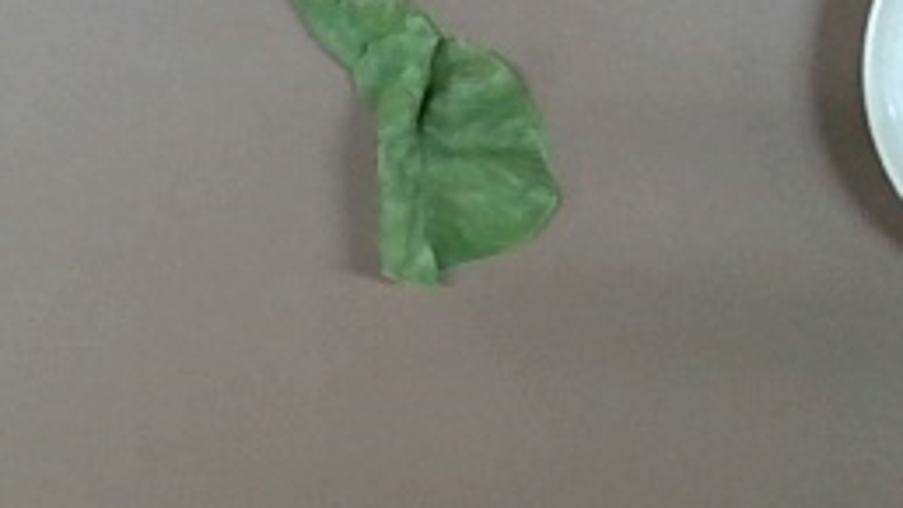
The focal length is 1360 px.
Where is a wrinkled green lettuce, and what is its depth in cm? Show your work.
Pixel: (467, 183)
Edges: (397, 2), (483, 257)
Apparent size = sqrt((483 - 397)**2 + (257 - 2)**2) = 269 px
True size ~ 11.7 cm
Depth = focal length * true size / apparent size = 1360 * 11.7 / 269 = 59.2 cm
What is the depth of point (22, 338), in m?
0.603
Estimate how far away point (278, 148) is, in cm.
59.3
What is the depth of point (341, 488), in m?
0.611
